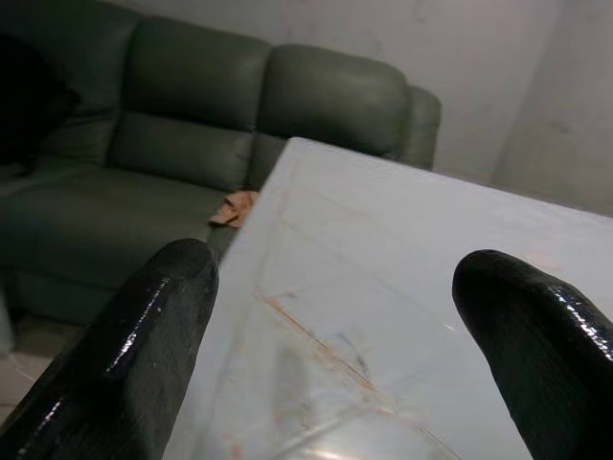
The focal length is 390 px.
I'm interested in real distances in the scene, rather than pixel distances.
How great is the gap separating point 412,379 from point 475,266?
187 millimetres

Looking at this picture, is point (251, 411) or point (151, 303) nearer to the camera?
point (151, 303)

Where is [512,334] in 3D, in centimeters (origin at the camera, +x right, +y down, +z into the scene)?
(4.0, 2.2, 7.8)

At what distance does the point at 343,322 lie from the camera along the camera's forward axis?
0.970 ft

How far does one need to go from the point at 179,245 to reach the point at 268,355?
17.1cm

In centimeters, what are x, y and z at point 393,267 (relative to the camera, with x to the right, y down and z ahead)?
(8.2, 4.1, 40.0)

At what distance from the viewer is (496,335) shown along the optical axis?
8.4 centimetres

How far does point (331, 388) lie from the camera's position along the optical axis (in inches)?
9.16

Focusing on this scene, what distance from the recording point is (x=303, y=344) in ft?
0.86

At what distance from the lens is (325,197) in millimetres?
548

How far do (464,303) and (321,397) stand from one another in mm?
151

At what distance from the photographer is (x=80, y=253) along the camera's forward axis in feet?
3.03

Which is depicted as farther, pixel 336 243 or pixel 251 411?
pixel 336 243

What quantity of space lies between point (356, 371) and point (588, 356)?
0.664 ft

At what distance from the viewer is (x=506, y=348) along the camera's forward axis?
8.0 cm

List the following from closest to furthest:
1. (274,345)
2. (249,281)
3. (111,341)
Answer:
(111,341) → (274,345) → (249,281)

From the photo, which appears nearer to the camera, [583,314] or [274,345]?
[583,314]

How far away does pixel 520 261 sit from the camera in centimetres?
8.9

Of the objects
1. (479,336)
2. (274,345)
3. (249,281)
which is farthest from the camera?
(249,281)

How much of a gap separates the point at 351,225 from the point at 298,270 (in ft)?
0.48

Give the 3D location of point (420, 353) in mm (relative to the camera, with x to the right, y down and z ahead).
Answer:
(78, 91, 282)

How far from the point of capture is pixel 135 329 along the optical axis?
6.3 cm

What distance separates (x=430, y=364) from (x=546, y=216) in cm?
62.1
